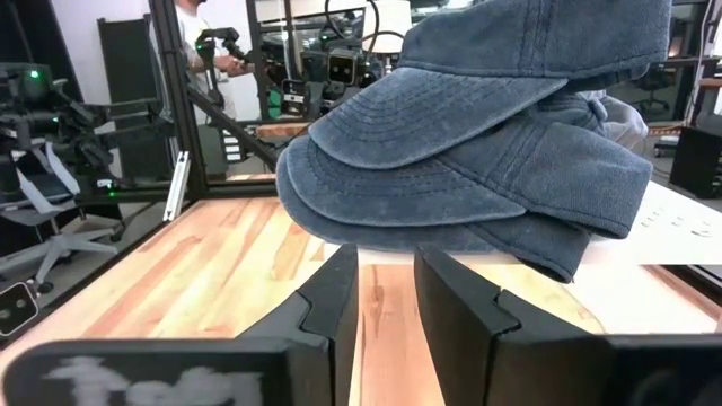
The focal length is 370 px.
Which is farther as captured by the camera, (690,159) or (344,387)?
(690,159)

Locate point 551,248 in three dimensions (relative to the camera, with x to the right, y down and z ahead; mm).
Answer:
(94, 23, 178)

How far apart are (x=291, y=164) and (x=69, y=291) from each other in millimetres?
428

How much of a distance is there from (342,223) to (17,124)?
3.082 feet

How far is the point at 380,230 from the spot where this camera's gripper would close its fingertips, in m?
0.09

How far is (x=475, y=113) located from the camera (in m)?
0.19

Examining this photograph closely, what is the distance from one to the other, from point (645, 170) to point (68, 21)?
13.612ft

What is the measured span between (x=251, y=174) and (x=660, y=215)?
0.87 metres

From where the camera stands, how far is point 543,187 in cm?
17.8

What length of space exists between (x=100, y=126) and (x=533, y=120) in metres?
0.91

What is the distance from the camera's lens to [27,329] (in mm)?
391

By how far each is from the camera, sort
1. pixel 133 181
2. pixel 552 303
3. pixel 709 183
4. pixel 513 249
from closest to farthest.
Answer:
pixel 513 249
pixel 552 303
pixel 133 181
pixel 709 183

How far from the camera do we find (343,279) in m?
0.08

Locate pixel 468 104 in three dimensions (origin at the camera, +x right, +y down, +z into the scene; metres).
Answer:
(0.058, -0.051, 0.194)

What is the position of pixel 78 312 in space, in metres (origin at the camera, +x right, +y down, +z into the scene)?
(-0.326, 0.131, 0.422)

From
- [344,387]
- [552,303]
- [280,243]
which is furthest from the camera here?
[280,243]

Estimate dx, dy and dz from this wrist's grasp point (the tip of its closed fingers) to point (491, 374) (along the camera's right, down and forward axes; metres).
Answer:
(0.012, 0.011, -0.047)

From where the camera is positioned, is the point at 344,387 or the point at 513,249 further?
the point at 513,249

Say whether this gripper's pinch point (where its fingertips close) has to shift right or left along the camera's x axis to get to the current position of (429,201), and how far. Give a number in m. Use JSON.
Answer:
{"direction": "right", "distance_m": 0.026}

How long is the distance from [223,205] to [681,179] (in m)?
4.07

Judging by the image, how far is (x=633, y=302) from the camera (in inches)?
15.06

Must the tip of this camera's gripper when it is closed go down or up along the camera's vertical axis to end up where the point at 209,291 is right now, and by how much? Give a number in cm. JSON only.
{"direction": "down", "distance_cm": 9.4}

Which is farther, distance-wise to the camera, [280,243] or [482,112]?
[280,243]

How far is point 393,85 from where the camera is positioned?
220 millimetres

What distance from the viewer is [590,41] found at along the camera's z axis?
0.17 m

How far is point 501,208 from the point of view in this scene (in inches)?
7.24

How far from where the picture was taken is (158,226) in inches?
26.21
